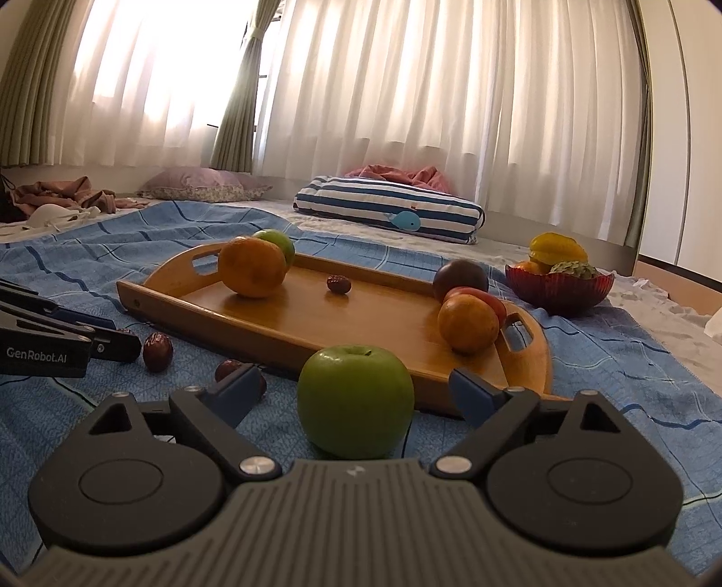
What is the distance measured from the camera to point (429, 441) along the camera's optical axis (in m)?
0.170

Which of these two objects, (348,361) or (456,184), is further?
(456,184)

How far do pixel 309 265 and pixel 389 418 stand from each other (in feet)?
1.100

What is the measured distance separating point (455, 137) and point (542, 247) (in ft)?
4.069

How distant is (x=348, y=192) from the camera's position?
1221 mm

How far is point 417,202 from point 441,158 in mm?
637

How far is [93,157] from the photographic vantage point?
94.6 centimetres

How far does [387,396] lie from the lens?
141 millimetres

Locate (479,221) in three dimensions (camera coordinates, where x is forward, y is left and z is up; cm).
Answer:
(111.0, -42.6, 23.2)

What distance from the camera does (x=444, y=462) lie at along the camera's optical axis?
2.29 inches

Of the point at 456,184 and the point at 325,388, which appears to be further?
the point at 456,184

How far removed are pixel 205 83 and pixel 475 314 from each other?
1.818 metres

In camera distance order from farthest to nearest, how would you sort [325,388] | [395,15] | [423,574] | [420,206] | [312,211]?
[395,15]
[312,211]
[420,206]
[325,388]
[423,574]

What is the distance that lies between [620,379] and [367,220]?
3.429ft

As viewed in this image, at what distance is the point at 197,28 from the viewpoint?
1183 mm

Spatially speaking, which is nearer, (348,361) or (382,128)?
(348,361)

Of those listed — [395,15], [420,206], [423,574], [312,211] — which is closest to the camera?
[423,574]

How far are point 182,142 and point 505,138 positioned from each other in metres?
1.604

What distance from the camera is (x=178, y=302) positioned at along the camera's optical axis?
22.9 cm

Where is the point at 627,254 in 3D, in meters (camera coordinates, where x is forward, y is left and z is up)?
(1.378, -1.463, 0.180)

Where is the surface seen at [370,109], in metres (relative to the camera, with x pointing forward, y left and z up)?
(1.618, -0.071, 0.951)

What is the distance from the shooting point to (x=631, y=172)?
127.6 centimetres

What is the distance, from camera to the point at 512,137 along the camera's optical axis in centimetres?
145.8
